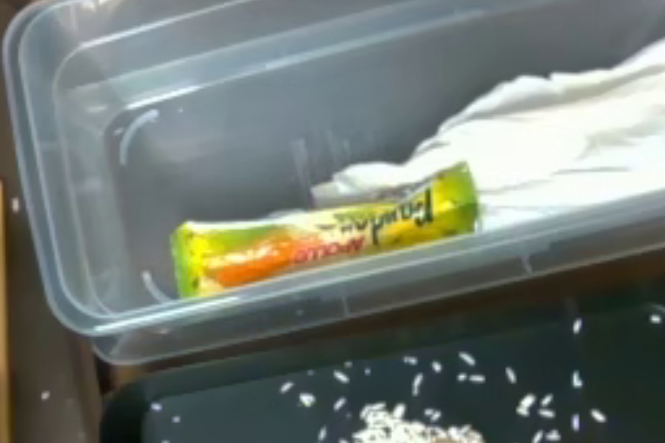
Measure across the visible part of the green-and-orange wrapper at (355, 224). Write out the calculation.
True size ≈ 13.2 cm
Opposite edges: (176, 263), (477, 199)
Apparent size = √((477 − 176)² + (263 − 199)²) = 308 px
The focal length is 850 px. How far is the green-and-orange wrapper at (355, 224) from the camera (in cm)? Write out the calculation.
Distance = focal length × true size ÷ apparent size = 850 × 13.2 ÷ 308 = 36.4 cm
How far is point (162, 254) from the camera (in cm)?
40.4
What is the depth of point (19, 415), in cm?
40.3
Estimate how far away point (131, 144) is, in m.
0.414
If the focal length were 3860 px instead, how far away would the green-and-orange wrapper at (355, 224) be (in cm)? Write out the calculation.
Distance = focal length × true size ÷ apparent size = 3860 × 13.2 ÷ 308 = 165.4 cm
